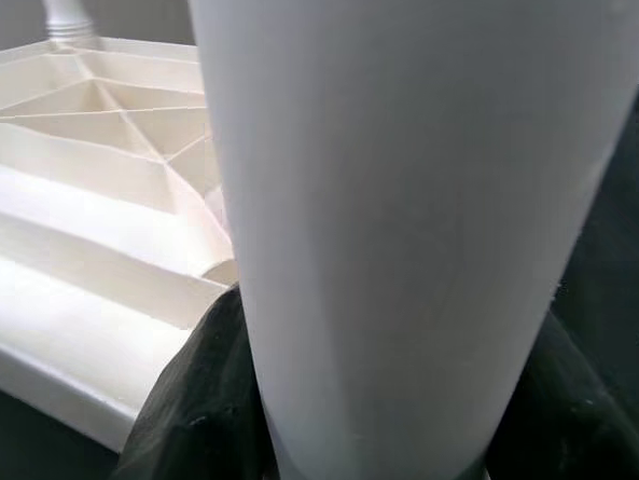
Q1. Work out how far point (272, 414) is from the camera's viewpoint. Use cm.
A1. 6.1 cm.

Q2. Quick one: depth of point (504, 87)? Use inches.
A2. 1.8 in.

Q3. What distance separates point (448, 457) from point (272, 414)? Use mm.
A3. 24 mm.

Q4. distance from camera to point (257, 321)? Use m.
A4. 0.057 m.

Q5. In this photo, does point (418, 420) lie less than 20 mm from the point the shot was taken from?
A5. No.

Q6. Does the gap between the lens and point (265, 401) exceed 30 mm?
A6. Yes.

